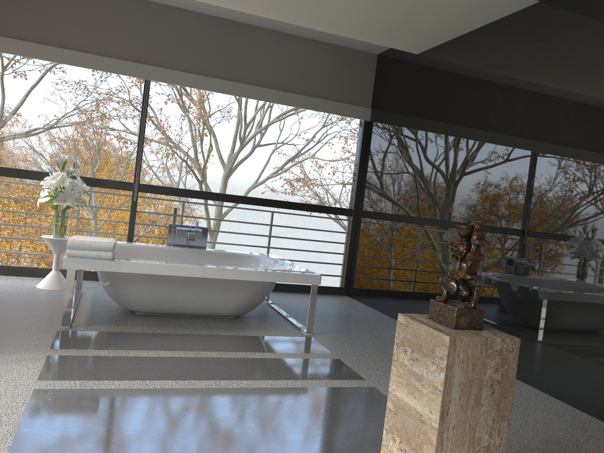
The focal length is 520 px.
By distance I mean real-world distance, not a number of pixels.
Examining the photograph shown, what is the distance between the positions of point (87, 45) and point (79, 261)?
2.71 m

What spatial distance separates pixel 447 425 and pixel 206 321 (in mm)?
2970

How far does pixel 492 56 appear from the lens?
4.37m

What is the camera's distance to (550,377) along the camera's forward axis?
137 inches

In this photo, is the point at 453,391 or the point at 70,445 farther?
the point at 70,445

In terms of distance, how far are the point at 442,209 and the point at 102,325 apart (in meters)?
3.05

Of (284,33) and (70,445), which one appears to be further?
(284,33)

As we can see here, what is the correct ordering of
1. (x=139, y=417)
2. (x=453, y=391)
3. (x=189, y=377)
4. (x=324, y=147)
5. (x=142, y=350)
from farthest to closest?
(x=324, y=147) > (x=142, y=350) > (x=189, y=377) > (x=139, y=417) > (x=453, y=391)

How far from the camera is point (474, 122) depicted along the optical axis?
4502 mm

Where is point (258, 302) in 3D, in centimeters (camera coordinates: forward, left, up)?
(456, 38, -71)

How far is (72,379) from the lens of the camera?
2.77 m

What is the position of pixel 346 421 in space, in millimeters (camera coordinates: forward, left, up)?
(2646, -225, -1013)

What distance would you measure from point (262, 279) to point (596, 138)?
253cm

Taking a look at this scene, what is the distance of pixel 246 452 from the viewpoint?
2195mm

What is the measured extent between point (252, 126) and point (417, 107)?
13.5 metres

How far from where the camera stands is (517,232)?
3893 millimetres

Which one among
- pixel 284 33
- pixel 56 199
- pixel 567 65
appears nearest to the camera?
pixel 567 65

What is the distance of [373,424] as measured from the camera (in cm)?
264

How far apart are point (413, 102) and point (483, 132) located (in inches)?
50.4

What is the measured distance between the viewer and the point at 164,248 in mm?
5015

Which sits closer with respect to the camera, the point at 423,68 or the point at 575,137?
the point at 575,137

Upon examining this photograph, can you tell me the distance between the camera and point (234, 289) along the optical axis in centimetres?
433

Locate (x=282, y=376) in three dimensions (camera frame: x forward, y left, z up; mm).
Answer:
(3223, 118, -954)
